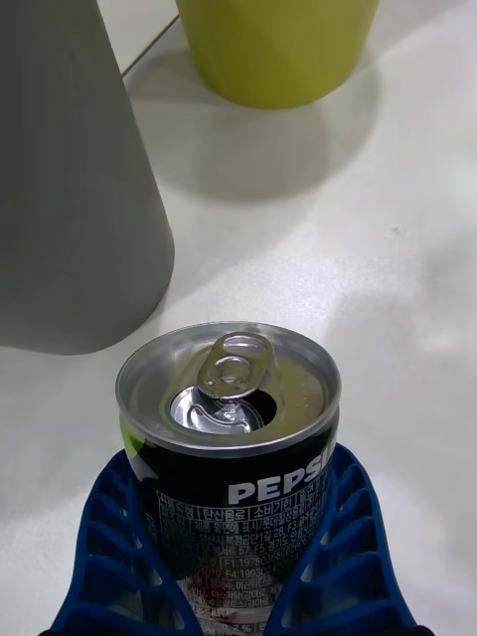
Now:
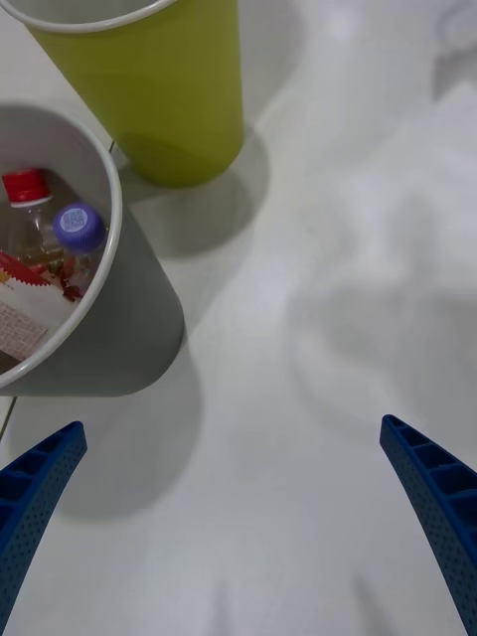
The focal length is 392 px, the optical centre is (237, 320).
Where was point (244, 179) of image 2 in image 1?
[333, 125]
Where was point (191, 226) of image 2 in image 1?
[234, 161]
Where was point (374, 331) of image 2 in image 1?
[431, 415]
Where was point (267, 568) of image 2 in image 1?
out of view
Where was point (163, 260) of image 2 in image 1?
[177, 194]
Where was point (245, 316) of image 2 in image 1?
[255, 316]
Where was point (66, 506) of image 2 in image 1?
out of view
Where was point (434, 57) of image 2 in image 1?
out of view
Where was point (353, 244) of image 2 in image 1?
[451, 276]
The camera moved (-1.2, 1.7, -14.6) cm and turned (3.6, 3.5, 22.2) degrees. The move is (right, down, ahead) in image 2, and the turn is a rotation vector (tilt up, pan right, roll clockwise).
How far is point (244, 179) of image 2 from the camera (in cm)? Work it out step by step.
Same point in image 1: (333, 125)
Lens distortion: small
Corrected for the turn = (333, 125) rotated by (-3.6, -3.5, -22.2) degrees = (233, 139)
Parallax in y = 139 − 179 = -40 px
Pixels from centre = 139 − 320 = -181 px
Depth = (focal length × move down − pixels from centre × move ahead) ÷ parallax = (392 × 1.7 − (-181) × (-14.6)) ÷ (-40) = (666.4 − 2642.6) ÷ (-40) = -1976.2 ÷ (-40) = 49.4 cm
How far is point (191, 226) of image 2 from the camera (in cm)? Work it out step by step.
Same point in image 1: (234, 161)
Lens distortion: small
Corrected for the turn = (234, 161) rotated by (-3.6, -3.5, -22.2) degrees = (157, 205)
Parallax in x = 157 − 191 = -34 px
Pixels from centre = 157 − 237 = -80 px
Depth = (focal length × move right − pixels from centre × move ahead) ÷ parallax = (392 × (-1.2) − (-80) × (-14.6)) ÷ (-34) = (-470.4 − 1168) ÷ (-34) = -1638.4 ÷ (-34) = 48.2 cm
